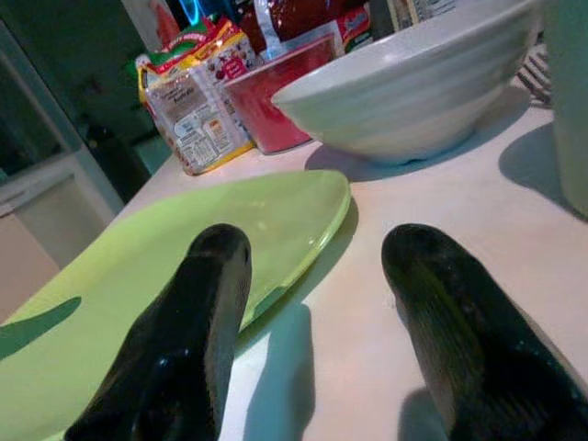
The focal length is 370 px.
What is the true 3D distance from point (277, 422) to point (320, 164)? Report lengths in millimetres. Somewhere around 227 mm.
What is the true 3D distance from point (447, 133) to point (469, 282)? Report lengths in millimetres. Somewhere around 156 mm.
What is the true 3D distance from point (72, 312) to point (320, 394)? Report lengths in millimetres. Somewhere around 189 mm.
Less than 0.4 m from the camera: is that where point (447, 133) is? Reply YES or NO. YES
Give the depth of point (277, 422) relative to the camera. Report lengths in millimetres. Maybe 108 mm.
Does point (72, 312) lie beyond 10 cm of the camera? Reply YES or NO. YES
